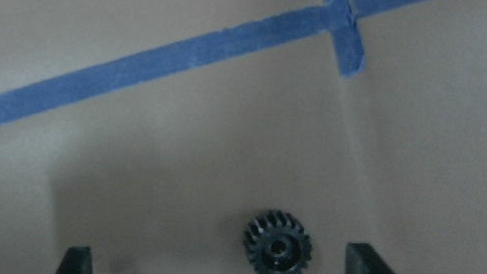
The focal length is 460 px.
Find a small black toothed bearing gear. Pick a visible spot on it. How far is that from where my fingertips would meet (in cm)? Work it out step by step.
Where the fingertips would meet: pixel (216, 259), depth ≈ 16.0 cm
Small black toothed bearing gear: pixel (278, 246), depth ≈ 16.0 cm
Forward = object depth - fingertip depth = 16.0 - 16.0 = 0.0 cm
Right of the fingertips ≈ 2.2 cm
Down from the fingertips ≈ -0.4 cm
Total distance = sqrt(forward^2 + right^2 + down^2) = sqrt(0.0^2 + 2.2^2 + (-0.4)^2) = 2.2 cm
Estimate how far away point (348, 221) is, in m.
0.164
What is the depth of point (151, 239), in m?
0.162
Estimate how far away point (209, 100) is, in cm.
15.7
